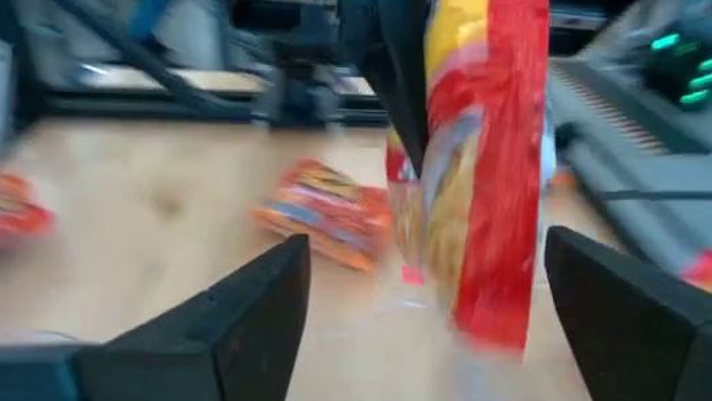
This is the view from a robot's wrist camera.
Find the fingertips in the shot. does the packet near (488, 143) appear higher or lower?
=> higher
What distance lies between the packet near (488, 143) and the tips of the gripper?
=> 0.033 m
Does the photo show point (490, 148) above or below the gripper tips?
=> above
